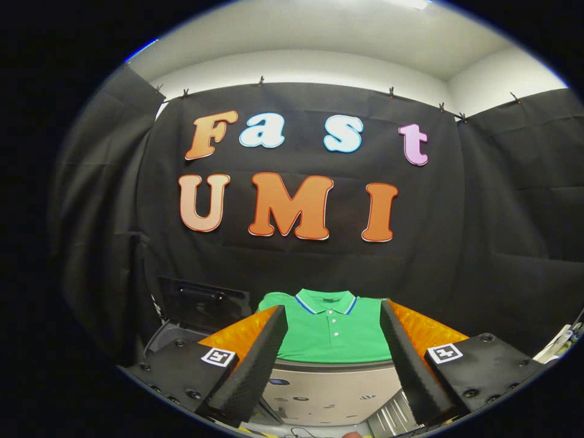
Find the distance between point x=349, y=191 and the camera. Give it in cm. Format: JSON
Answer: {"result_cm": 92.8}
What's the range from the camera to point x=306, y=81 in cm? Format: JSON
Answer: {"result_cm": 103.4}
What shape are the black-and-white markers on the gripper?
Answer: Square
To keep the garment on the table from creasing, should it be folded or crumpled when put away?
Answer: Folded
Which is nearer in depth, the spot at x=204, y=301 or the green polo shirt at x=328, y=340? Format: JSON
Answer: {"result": "green polo shirt"}
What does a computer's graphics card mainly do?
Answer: Renders images for display
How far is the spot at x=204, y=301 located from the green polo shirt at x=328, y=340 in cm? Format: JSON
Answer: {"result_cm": 46.4}
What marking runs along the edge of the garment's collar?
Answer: Blue and white stripes
